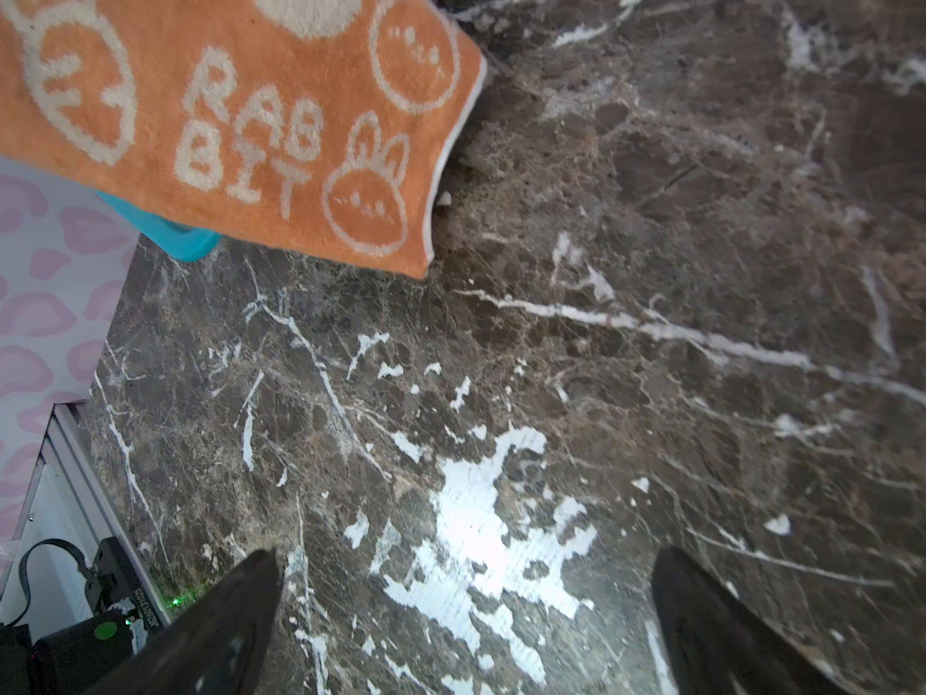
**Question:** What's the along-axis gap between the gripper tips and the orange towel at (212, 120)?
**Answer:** 122 mm

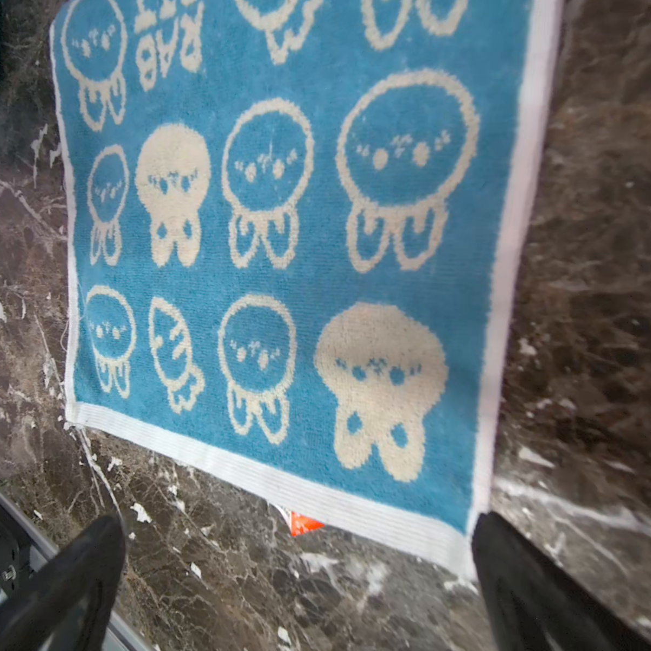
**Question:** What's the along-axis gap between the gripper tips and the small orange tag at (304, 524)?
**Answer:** 55 mm

